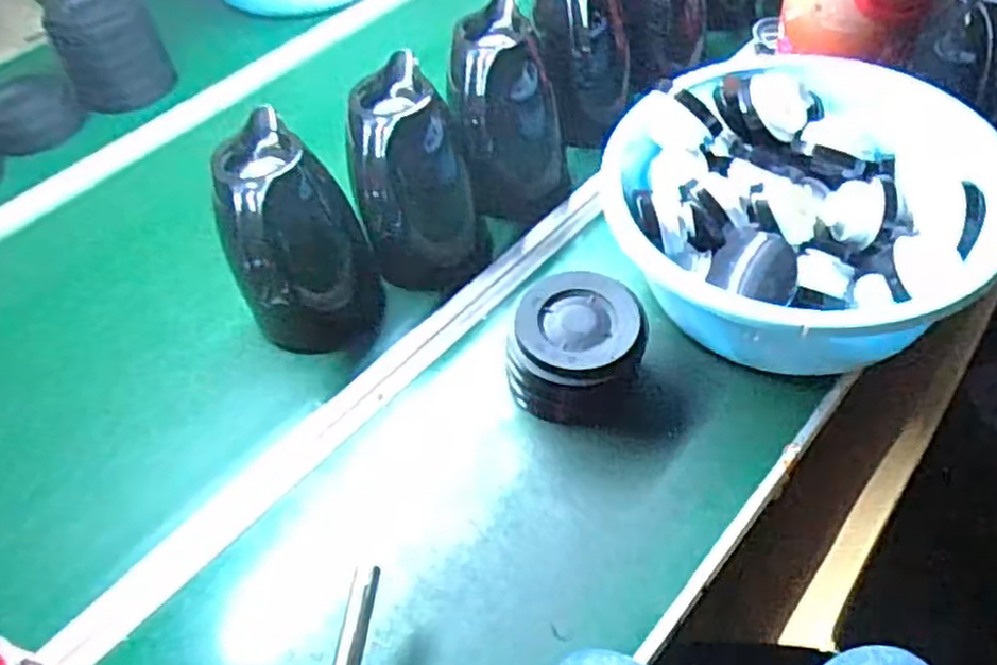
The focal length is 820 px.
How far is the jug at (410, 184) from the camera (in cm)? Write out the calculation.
Edge pixels: (385, 62), (453, 288)
Physical span ≈ 24.5 cm
Span in the image = √((453 − 385)² + (288 − 62)²) = 236 px
Depth = focal length × physical span / span in the image = 820 × 24.5 / 236 = 85.1 cm
